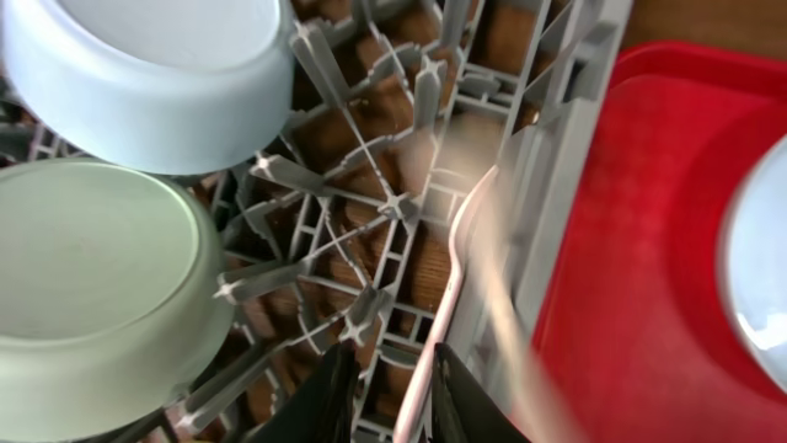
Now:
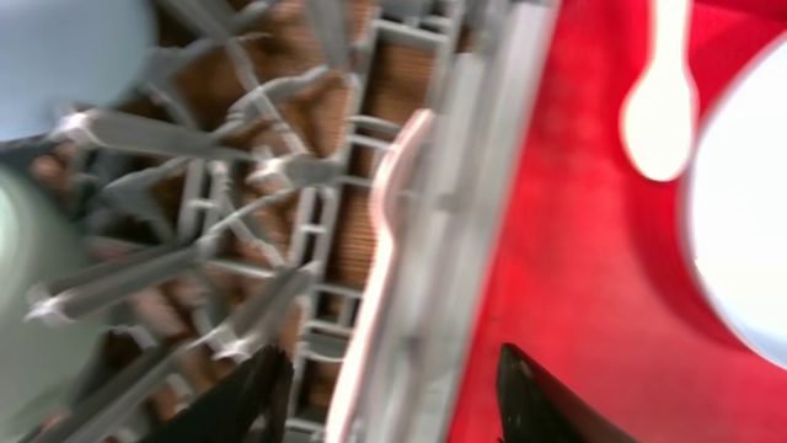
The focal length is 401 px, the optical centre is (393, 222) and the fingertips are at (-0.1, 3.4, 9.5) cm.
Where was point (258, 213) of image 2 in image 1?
[349, 241]
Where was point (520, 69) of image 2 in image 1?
[576, 144]
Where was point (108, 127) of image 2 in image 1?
[277, 167]
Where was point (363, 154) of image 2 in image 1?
[437, 199]
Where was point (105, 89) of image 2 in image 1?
[261, 139]
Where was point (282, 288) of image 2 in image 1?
[368, 304]
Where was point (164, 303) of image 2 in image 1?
[261, 310]
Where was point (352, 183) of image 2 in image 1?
[427, 222]
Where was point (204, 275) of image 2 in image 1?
[301, 288]
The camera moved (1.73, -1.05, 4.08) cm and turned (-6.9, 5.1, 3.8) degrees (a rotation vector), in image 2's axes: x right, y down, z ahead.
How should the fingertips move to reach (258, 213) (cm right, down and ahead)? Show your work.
Match in image 1: (349, 241)
Lens distortion: small
With the camera's turn undone = (349, 241) rotated by (6.9, -5.1, -3.8) degrees = (312, 197)
Shift in x = 312 - 258 = 54 px
Pixels from centre = 312 - 393 = -81 px
Depth = (focal length * move right - pixels from centre * move ahead) / shift = (401 * 1.73 - (-81) * 4.08) / 54 = (693.73 - (-330.48)) / 54 = 1024.21 / 54 = 19.0 cm
Right of the camera = (x - centre x) * depth / focal length = (258 - 393) * 19.0 / 401 = -6.4 cm
Down from the camera = (y - centre y) * depth / focal length = (213 - 222) * 19.0 / 401 = -0.4 cm
From the fingertips = (right, down, depth) - fingertips = (-6.4, -0.4, 19.0) - (-0.1, 3.4, 9.5) = (-6.3, -3.8, 9.5) cm
If I closed now, would that point be between the fingertips? no
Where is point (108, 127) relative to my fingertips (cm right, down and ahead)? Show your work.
Match in image 1: (277, 167)
Lens distortion: small
With the camera's turn undone = (277, 167) rotated by (6.9, -5.1, -3.8) degrees = (229, 124)
Shift in x = 229 - 108 = 121 px
Pixels from centre = 229 - 393 = -164 px
Depth = (focal length * move right - pixels from centre * move ahead) / shift = (401 * 1.73 - (-164) * 4.08) / 121 = (693.73 - (-669.12)) / 121 = 1362.85 / 121 = 11.3 cm
Right of the camera = (x - centre x) * depth / focal length = (108 - 393) * 11.3 / 401 = -8.0 cm
Down from the camera = (y - centre y) * depth / focal length = (127 - 222) * 11.3 / 401 = -2.7 cm
From the fingertips = (right, down, depth) - fingertips = (-8.0, -2.7, 11.3) - (-0.1, 3.4, 9.5) = (-7.9, -6.1, 1.8) cm
If I closed now, would that point be between the fingertips? no
